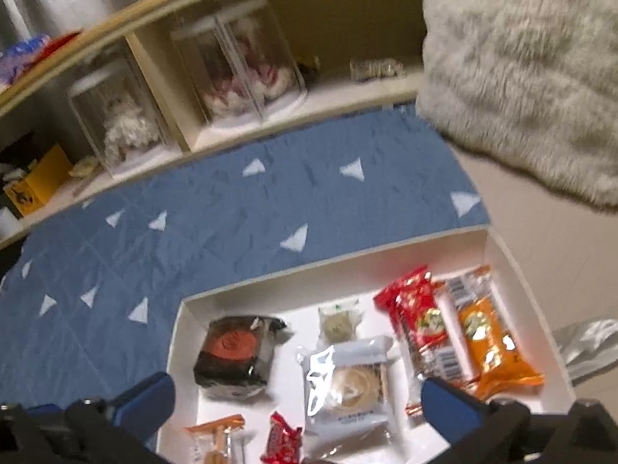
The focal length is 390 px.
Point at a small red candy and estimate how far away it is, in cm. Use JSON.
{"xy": [283, 442], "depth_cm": 29.7}
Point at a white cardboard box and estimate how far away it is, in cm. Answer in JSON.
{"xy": [336, 273], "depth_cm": 37.0}
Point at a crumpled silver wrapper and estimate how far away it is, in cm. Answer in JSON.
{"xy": [599, 342], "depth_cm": 27.4}
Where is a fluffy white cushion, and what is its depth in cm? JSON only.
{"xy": [542, 58], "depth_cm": 30.9}
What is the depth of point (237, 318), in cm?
37.5
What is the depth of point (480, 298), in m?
0.307
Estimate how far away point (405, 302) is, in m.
0.330
